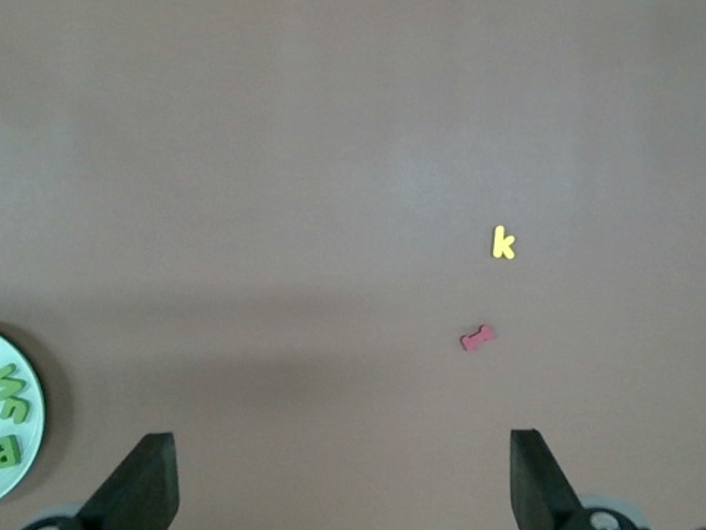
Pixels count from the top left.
How far does the camera sit from the spot at (699,144)?
Answer: About 23.1 inches.
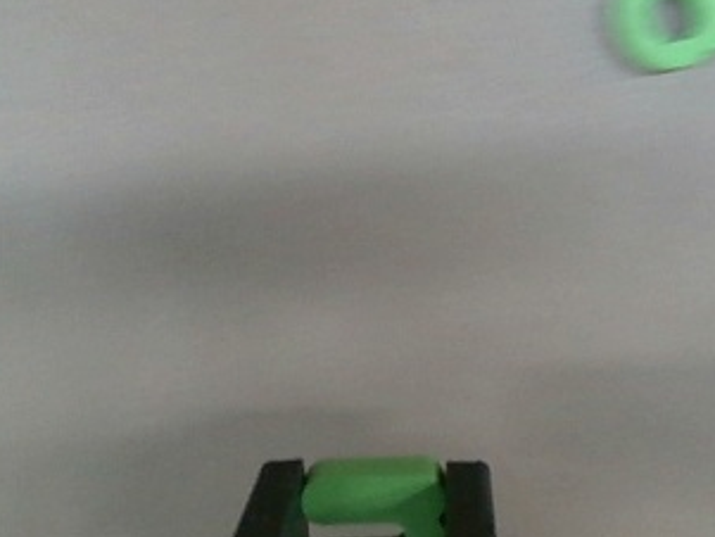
How far does the camera sit from the green letter located at (416,523)?
Answer: About 6.0 inches.
